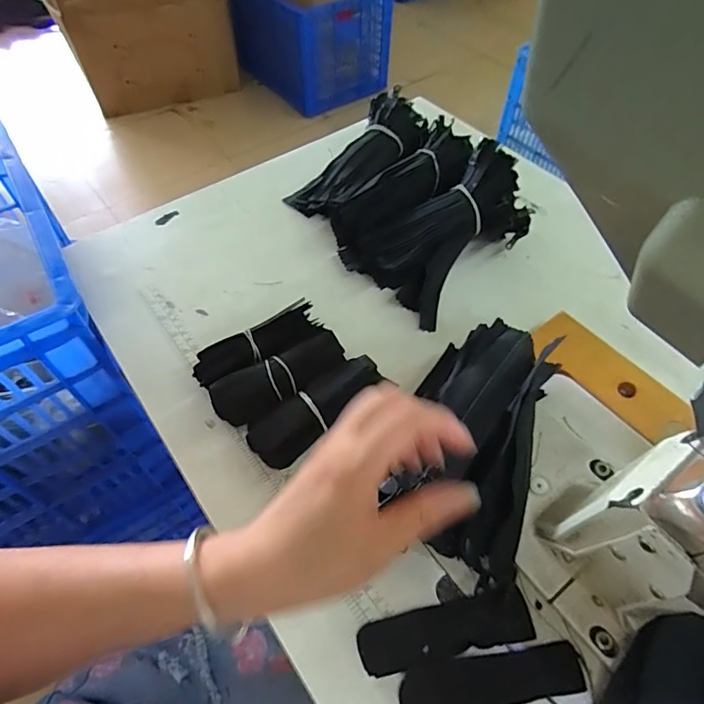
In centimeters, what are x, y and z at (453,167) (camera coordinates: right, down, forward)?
(11.4, -20.7, 53.7)

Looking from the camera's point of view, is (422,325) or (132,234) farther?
(132,234)

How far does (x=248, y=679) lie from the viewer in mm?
446

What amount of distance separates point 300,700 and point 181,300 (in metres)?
0.401

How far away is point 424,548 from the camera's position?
1.146ft

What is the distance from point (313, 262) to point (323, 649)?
36.4 cm

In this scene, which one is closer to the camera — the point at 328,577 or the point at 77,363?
the point at 328,577

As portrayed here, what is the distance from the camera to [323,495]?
0.245 m

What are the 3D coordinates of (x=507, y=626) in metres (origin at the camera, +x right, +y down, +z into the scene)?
(0.100, 0.177, 0.309)

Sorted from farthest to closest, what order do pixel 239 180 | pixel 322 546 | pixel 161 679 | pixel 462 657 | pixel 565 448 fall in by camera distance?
pixel 239 180
pixel 161 679
pixel 565 448
pixel 462 657
pixel 322 546

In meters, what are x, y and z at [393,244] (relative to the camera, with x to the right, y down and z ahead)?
(0.043, -0.109, 0.488)

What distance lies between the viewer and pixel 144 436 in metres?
0.661

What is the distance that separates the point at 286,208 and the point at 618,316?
0.387 metres

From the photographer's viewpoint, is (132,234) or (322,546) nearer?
(322,546)

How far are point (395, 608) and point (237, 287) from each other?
338mm

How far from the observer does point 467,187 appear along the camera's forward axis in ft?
1.639

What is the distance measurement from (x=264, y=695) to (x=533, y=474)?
32.2 centimetres

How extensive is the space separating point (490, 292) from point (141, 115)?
93.59 inches

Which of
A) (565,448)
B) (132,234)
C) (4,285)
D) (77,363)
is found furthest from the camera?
(4,285)

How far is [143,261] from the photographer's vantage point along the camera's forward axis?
1.763 ft

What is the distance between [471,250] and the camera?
531 millimetres

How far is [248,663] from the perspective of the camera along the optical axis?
456mm

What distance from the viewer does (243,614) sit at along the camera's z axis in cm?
25.4
